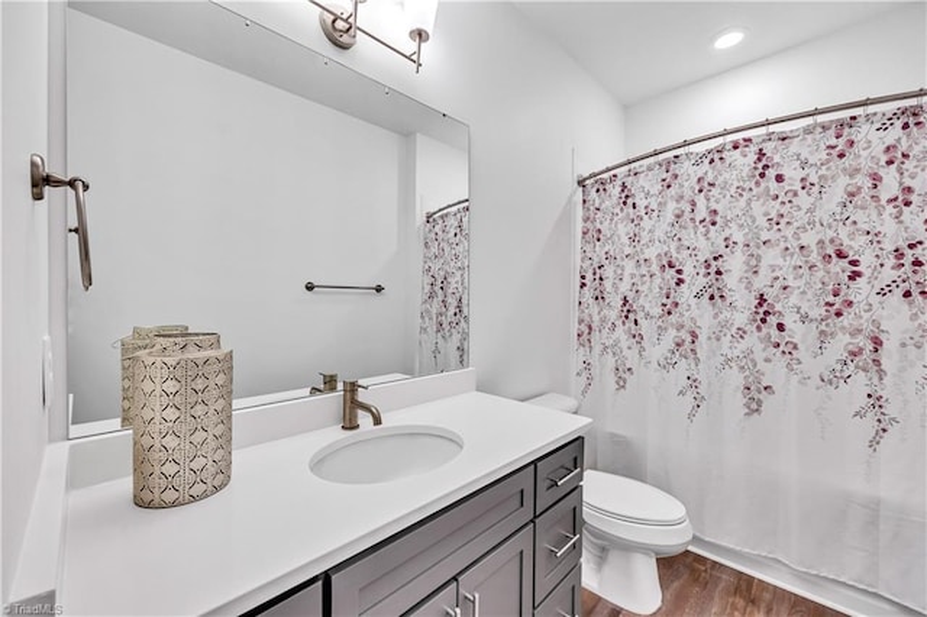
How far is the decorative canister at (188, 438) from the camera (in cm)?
71.2
